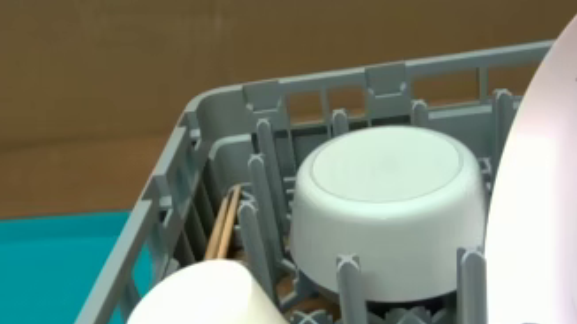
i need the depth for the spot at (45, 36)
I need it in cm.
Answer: From the viewpoint of this photo, the spot at (45, 36) is 62.3 centimetres away.
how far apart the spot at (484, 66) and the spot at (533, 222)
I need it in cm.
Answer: From the spot at (484, 66) to the spot at (533, 222) it is 17.9 centimetres.
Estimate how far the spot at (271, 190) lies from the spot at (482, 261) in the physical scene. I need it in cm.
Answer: The spot at (482, 261) and the spot at (271, 190) are 20.2 centimetres apart.
